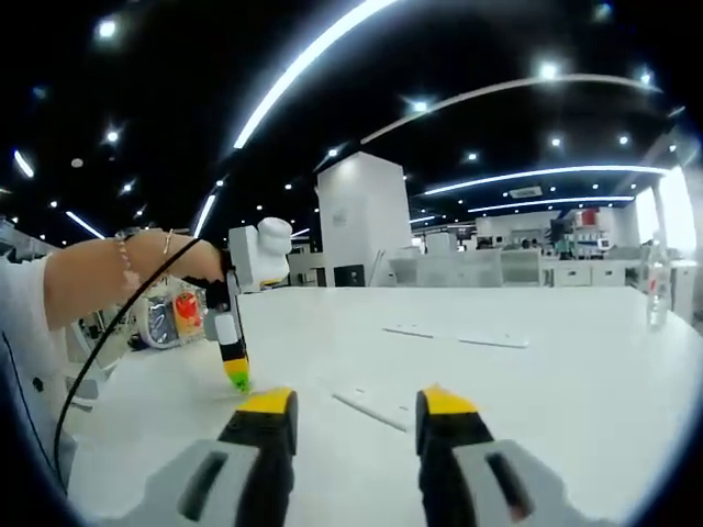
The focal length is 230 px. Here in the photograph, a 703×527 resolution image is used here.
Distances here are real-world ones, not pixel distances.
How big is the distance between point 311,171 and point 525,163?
4.107 metres

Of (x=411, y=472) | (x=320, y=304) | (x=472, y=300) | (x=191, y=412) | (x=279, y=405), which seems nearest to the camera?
(x=279, y=405)

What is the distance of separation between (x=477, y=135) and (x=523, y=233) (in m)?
3.353

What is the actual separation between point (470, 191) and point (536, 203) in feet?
6.308

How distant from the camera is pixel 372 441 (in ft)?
0.526

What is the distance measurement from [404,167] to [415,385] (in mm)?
4219

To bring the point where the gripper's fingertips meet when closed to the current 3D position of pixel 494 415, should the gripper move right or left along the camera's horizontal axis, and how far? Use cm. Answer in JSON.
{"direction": "right", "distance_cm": 12.0}

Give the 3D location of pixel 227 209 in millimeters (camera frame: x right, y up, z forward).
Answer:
(-2833, 1622, 4460)

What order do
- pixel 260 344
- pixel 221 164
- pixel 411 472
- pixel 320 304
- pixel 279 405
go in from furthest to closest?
1. pixel 221 164
2. pixel 320 304
3. pixel 260 344
4. pixel 411 472
5. pixel 279 405

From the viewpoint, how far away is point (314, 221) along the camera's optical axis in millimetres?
4832

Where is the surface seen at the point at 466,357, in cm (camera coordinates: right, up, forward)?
(16.5, -11.2, 29.9)

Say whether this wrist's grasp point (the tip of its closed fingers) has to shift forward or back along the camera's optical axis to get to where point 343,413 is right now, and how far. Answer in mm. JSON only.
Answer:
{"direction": "forward", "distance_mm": 80}

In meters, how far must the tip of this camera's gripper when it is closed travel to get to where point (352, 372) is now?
0.190

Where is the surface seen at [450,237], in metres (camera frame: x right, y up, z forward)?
(1.054, 0.474, 2.330)

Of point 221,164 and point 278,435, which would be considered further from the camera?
point 221,164

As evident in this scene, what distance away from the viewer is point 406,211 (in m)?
3.421

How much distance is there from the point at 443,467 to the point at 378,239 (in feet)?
9.879

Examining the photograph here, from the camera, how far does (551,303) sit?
0.461 m

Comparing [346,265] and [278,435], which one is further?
[346,265]

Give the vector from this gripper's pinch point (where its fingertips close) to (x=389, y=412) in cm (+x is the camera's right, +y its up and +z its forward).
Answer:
(2.4, -7.5, 7.3)

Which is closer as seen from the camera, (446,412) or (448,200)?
(446,412)

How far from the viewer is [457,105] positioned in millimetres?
2073

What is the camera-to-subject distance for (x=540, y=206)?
4.223 metres

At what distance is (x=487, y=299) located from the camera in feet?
2.159

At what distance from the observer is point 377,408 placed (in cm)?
20.8

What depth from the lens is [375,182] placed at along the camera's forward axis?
2981mm

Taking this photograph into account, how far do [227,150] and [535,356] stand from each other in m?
3.699
